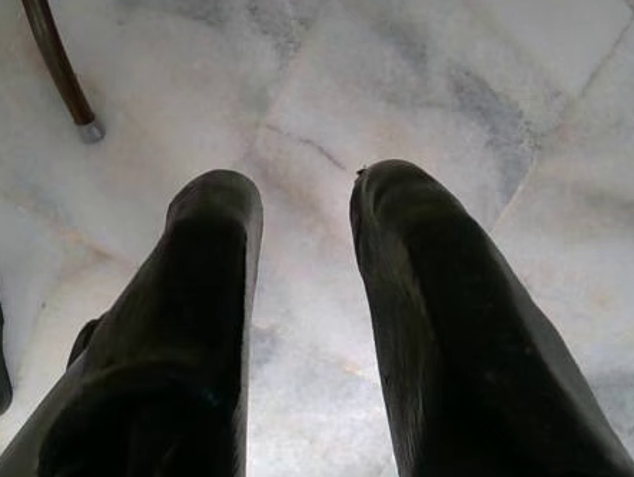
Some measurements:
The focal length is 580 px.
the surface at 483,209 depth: 66.6 cm
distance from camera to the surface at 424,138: 65.6 cm
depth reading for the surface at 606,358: 70.1 cm
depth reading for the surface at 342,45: 63.8 cm
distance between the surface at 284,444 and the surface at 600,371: 38.9 cm
